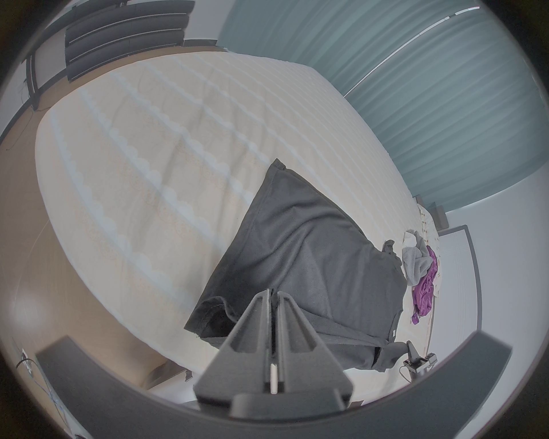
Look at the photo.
Comparing how far the spot at (x=175, y=261) and the spot at (x=391, y=241) are from the camera, the nearer is the spot at (x=175, y=261).
The spot at (x=184, y=284) is at a depth of 5.4 inches.
Given the spot at (x=271, y=233) and the spot at (x=154, y=196), the farther one from the lens is the spot at (x=271, y=233).
